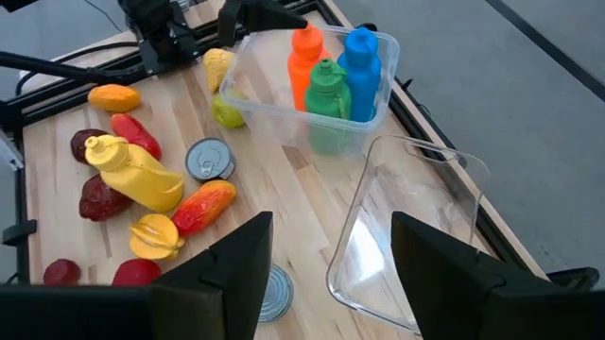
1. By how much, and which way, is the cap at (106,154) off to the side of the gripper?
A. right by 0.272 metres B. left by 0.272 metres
B.
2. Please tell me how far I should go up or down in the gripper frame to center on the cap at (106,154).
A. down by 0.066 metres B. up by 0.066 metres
A.
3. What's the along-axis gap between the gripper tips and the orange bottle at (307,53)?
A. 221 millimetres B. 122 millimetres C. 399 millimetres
C.
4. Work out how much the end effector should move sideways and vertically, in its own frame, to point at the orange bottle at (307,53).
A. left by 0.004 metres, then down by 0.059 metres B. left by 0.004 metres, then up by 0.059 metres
B.
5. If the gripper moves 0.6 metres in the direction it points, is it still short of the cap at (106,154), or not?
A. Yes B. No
B.
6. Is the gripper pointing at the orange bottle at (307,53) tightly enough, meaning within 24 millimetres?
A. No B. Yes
A.
